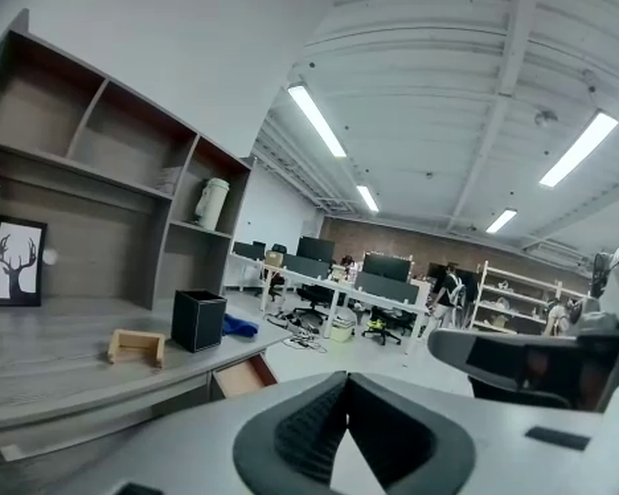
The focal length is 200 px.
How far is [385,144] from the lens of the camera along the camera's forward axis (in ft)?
8.696

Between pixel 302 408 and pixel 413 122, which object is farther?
pixel 413 122

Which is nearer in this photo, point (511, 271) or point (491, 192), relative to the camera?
point (491, 192)

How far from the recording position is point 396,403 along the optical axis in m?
0.059

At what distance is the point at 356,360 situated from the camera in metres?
1.977

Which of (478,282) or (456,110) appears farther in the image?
(478,282)

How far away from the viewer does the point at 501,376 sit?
0.064m

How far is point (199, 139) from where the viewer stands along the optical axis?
58.5 cm

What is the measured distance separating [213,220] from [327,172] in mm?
3655

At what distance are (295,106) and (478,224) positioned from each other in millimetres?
4210

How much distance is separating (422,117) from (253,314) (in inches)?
134.25

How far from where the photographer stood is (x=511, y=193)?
7.368 feet

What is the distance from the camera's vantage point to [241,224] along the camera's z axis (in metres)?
3.998

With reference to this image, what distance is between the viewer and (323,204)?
17.560 feet

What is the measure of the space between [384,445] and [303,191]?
501.4 cm

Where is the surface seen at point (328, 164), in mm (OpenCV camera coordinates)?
(334, -1583, 3721)

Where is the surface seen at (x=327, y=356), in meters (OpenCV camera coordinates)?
(0.168, 1.181, 1.958)
